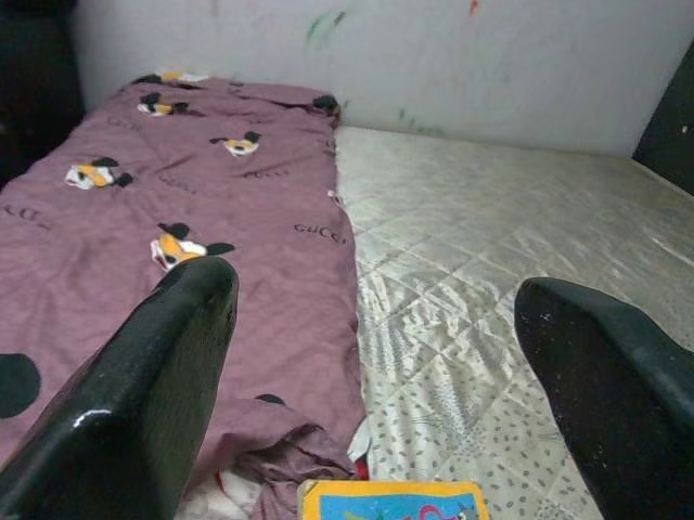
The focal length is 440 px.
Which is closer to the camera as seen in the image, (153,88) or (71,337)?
(71,337)

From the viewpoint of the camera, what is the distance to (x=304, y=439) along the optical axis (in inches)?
16.46

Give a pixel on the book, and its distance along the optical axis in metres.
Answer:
(390,501), 0.417 metres

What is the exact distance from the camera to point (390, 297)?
72.2cm

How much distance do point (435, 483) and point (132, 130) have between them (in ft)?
3.363

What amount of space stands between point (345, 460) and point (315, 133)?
0.960 m

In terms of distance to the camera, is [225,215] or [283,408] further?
[225,215]

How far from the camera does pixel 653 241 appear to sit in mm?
1057

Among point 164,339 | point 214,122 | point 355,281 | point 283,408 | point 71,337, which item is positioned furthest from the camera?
point 214,122

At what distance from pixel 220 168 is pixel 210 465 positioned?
0.729 metres

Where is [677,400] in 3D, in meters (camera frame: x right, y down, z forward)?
(0.044, 0.019, 0.059)

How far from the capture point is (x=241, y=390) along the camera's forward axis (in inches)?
19.71

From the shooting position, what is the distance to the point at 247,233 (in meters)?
0.776

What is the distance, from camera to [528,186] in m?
1.228

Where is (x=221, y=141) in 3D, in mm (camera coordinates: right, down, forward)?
(-320, -293, 1081)

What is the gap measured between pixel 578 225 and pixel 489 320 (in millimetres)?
518

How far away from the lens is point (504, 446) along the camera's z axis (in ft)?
1.698

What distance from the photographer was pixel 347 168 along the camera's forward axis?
114.6cm
